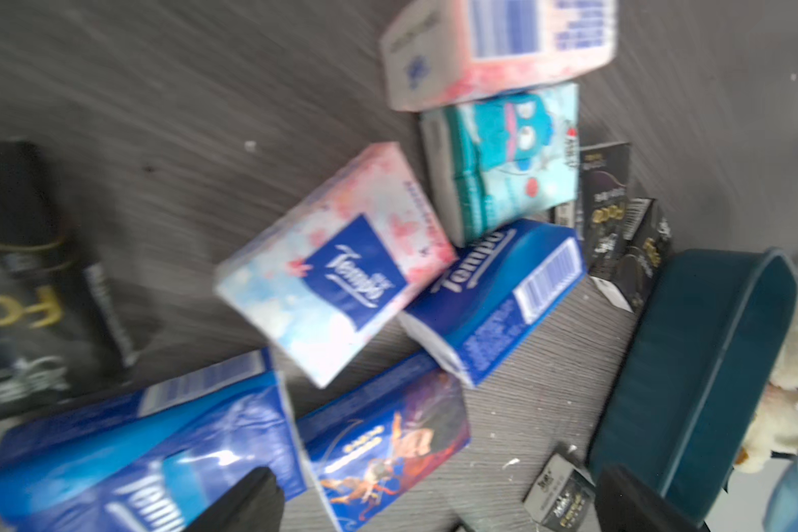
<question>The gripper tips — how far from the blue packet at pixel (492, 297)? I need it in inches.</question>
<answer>About 2.6 inches.</answer>
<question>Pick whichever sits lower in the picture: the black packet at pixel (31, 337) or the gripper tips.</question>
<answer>The gripper tips.</answer>
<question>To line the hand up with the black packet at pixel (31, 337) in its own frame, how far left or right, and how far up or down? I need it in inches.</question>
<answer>Left: 4.0 inches / up: 1.6 inches.</answer>
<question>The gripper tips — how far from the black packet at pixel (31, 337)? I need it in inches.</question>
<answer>About 4.3 inches.</answer>
